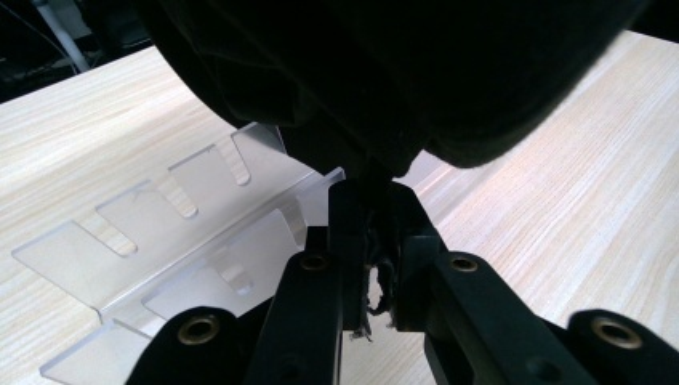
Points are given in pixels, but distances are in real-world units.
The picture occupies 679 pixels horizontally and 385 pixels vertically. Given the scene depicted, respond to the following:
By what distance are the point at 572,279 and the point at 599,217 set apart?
0.185 feet

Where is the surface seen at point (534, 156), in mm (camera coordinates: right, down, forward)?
(151, -28, 269)

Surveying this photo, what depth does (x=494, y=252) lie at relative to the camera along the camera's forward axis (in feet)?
0.71

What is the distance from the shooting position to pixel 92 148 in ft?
1.00

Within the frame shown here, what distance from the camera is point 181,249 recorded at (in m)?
0.22

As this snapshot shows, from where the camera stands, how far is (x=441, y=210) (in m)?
0.24

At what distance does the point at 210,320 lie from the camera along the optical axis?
2.42 inches

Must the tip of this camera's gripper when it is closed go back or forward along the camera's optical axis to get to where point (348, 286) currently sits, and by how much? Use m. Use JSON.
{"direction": "back", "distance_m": 0.032}

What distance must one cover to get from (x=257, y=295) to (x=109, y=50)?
1137mm

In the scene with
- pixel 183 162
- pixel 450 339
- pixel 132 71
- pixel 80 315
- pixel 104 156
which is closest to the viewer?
pixel 450 339

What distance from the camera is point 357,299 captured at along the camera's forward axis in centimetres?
8.3

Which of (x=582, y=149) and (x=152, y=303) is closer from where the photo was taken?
(x=152, y=303)

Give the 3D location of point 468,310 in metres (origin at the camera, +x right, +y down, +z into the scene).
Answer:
(0.022, 0.021, 0.061)

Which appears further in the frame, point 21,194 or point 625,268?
point 21,194

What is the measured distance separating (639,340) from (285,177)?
210mm

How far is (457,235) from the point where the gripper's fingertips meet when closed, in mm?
134

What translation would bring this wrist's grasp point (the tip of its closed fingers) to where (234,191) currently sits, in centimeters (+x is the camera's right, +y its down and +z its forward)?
(-7.7, -0.8, 10.8)

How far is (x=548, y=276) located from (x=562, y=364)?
0.18 m

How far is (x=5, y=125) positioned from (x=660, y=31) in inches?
27.57

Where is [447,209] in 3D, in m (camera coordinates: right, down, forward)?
(0.075, 0.011, 0.242)

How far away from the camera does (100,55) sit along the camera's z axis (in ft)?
4.72

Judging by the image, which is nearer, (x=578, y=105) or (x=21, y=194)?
(x=21, y=194)

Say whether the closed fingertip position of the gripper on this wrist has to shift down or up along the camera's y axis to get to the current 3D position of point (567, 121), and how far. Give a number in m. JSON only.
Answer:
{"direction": "up", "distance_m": 0.068}

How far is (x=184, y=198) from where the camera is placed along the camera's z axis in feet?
0.86

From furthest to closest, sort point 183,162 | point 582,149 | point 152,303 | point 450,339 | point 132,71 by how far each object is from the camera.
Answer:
point 132,71 → point 582,149 → point 183,162 → point 152,303 → point 450,339

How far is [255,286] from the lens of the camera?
0.17m

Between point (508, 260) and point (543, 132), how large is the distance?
0.13m
